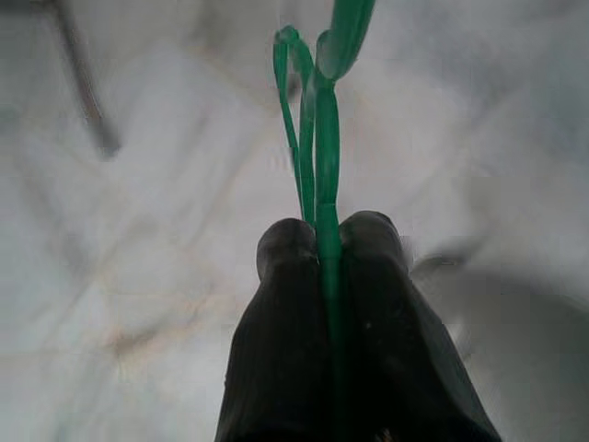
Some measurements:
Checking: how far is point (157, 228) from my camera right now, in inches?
About 25.6in.

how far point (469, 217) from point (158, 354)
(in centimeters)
About 58.3cm.

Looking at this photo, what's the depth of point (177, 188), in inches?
About 25.2in.

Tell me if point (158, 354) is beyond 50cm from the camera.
Yes.

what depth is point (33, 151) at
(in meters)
About 0.692m.

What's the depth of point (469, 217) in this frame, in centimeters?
About 59.2cm.

